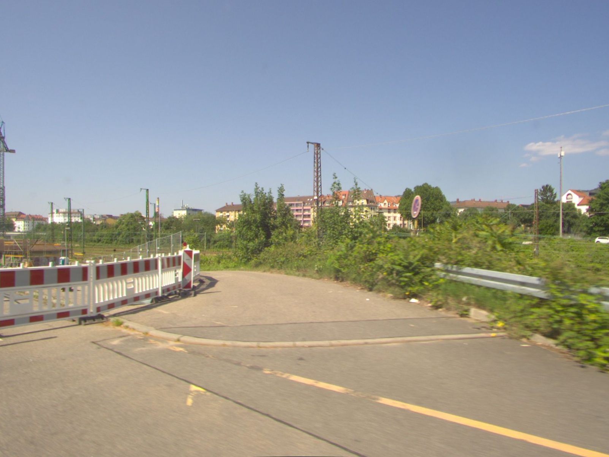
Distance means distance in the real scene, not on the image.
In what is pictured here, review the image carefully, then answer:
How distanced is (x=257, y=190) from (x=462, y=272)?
60.3 ft

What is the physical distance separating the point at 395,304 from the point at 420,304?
52cm

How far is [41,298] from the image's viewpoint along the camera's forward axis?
9504 mm

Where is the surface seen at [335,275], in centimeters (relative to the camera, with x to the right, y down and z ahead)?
(107, 152, 1273)

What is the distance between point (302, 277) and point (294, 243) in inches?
223

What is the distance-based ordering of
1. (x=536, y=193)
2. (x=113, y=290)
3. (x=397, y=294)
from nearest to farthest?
(x=397, y=294) → (x=113, y=290) → (x=536, y=193)

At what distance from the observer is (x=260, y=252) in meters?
23.9

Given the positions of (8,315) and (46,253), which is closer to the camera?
(8,315)

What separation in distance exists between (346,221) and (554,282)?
475 inches

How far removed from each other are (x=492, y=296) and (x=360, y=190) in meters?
11.0

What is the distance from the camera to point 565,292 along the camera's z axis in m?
5.51

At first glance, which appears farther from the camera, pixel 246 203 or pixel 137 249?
pixel 137 249

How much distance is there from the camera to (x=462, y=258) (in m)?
7.85

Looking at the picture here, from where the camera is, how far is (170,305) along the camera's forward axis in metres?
8.33

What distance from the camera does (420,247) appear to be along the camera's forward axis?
9.29 metres

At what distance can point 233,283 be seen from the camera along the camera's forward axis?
41.3 feet

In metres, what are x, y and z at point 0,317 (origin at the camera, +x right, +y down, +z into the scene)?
(-5.96, 1.67, 7.20)

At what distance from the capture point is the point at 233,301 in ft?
28.9

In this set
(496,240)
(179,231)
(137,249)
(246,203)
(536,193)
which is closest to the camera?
(496,240)

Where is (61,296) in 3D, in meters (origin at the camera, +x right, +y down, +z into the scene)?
(-6.38, 1.72, 9.68)

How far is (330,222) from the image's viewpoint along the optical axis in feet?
56.8

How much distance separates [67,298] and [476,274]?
9682mm
